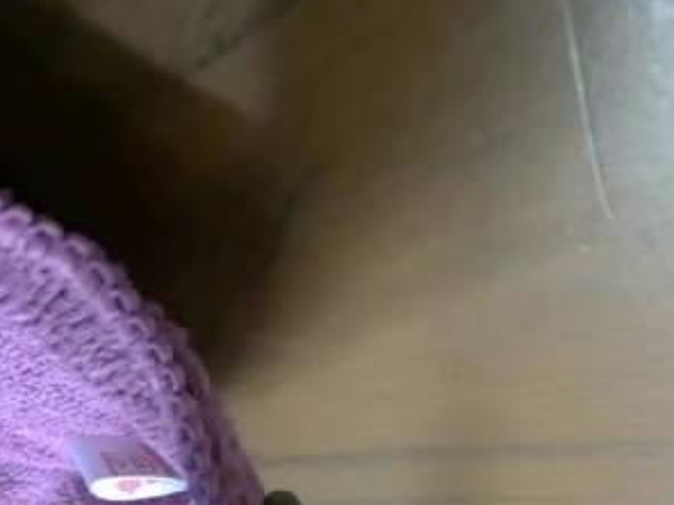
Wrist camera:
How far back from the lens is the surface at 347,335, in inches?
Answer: 3.7 inches
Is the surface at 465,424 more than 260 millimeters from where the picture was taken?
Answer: No
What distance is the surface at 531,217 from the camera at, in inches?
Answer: 2.6 inches
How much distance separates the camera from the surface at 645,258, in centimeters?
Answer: 6.9 centimeters
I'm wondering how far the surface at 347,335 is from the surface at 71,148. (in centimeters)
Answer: 4.1 centimeters
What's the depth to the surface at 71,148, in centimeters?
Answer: 7.3 centimeters
